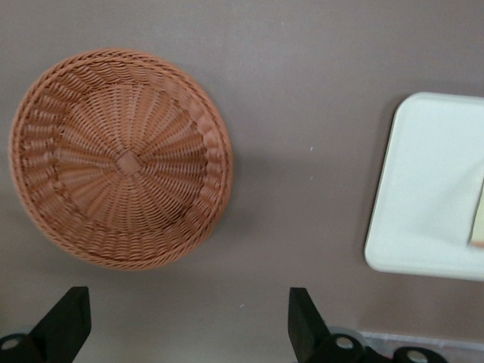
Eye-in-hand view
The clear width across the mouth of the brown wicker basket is 27.3 centimetres.
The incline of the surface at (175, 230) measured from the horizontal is 59 deg.
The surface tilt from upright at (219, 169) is 27 deg.
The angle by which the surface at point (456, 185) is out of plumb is 90 deg.
